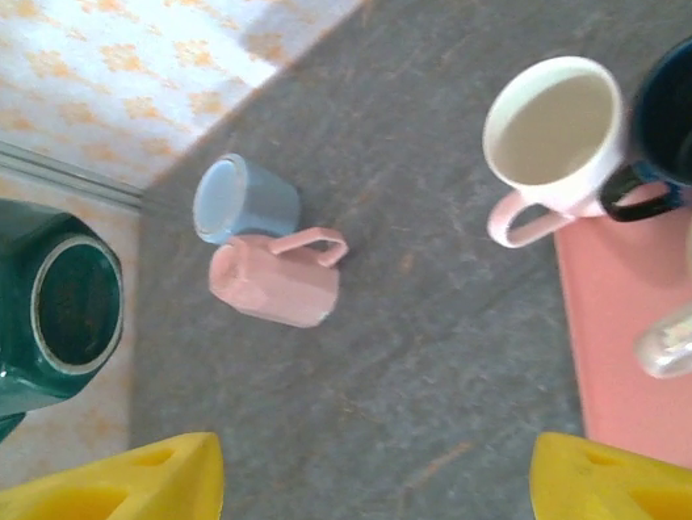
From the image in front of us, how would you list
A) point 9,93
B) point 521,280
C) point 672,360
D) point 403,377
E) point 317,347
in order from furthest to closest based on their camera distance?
point 9,93
point 317,347
point 403,377
point 521,280
point 672,360

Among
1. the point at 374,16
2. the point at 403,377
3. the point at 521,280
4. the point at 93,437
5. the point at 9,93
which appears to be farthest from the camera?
the point at 93,437

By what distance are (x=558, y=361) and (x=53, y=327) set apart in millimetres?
316

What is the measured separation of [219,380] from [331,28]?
1.520ft

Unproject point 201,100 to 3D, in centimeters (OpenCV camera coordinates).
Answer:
(-21.1, -23.4, 76.5)

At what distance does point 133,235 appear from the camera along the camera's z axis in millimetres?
955

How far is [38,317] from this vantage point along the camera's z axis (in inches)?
6.38

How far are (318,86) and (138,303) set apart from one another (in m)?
0.470

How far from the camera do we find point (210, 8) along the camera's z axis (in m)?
0.625

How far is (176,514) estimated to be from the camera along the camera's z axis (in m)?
0.075

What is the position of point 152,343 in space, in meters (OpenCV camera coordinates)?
(-0.290, 0.126, 0.788)

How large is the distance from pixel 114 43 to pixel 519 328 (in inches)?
23.74

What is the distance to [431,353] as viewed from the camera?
436mm

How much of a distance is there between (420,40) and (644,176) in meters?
0.333

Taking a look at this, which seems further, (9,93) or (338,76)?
(9,93)

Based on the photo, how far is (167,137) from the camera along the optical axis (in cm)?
83.5

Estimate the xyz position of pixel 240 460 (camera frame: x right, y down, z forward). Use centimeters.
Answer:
(-11.8, 22.6, 58.2)

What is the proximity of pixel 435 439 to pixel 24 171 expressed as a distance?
77.5 centimetres

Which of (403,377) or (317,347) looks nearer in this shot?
(403,377)

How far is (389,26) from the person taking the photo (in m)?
0.574

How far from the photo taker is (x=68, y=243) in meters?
0.171

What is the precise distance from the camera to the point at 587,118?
28.9 centimetres

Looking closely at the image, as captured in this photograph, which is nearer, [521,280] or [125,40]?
[521,280]
